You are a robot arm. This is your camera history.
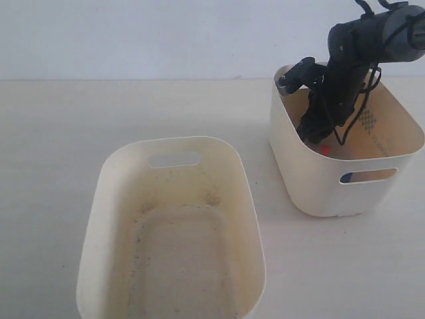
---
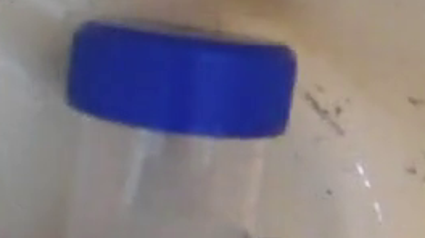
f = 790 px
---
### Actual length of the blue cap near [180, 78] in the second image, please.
3.3 cm

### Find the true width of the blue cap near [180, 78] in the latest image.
1.4 cm

